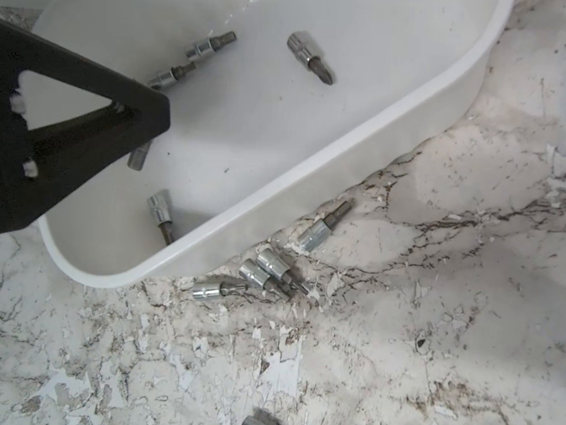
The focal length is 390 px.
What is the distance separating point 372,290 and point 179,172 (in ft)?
0.482

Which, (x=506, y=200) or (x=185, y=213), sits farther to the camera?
(x=185, y=213)

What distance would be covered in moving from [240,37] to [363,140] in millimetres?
155

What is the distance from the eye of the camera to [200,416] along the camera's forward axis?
229mm

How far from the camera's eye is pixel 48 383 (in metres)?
0.286

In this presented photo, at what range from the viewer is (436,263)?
18.5cm

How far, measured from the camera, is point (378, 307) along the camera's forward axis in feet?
0.638

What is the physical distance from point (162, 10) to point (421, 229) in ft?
0.655

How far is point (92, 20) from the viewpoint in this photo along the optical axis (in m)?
0.252

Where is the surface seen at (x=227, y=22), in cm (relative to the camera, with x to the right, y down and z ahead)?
(-3.2, -11.6, 27.9)

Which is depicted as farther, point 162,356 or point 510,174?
point 162,356

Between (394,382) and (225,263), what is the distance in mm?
118

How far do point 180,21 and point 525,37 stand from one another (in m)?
0.207

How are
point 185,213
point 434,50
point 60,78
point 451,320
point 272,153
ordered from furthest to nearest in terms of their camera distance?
point 185,213, point 272,153, point 434,50, point 451,320, point 60,78

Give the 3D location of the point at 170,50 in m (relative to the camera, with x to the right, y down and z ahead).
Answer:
(-0.069, -0.097, 0.283)

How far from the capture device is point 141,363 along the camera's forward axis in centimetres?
25.6

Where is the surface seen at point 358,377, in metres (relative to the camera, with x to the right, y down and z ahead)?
(0.040, 0.080, 0.191)

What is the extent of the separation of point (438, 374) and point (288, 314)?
87 mm

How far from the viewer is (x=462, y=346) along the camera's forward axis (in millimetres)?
171

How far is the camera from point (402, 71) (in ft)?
0.701

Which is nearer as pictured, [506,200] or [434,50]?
[506,200]

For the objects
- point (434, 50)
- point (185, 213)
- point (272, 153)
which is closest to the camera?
point (434, 50)

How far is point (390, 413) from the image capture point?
0.180m
